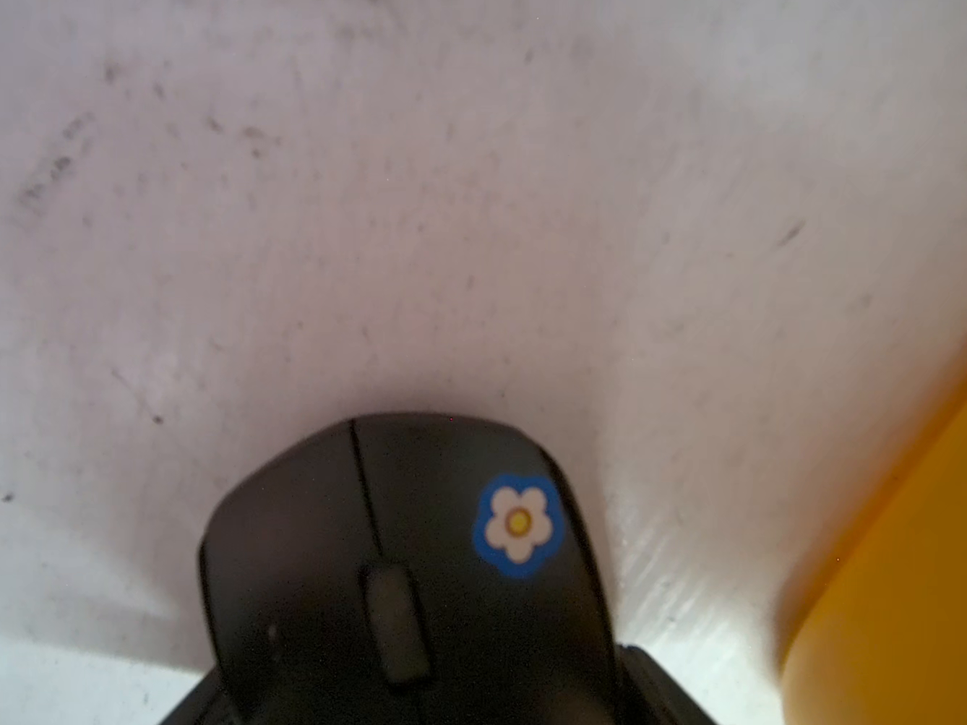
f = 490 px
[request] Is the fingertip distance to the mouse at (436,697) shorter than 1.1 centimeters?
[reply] No
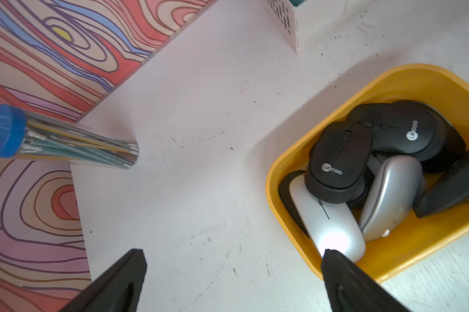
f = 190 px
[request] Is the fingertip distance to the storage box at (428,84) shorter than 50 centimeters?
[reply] Yes
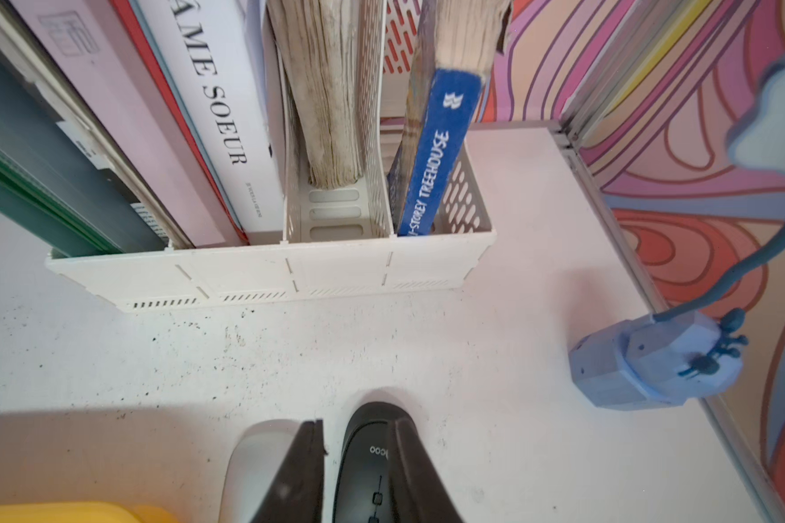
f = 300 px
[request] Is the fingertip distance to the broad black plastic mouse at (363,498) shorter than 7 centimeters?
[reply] No
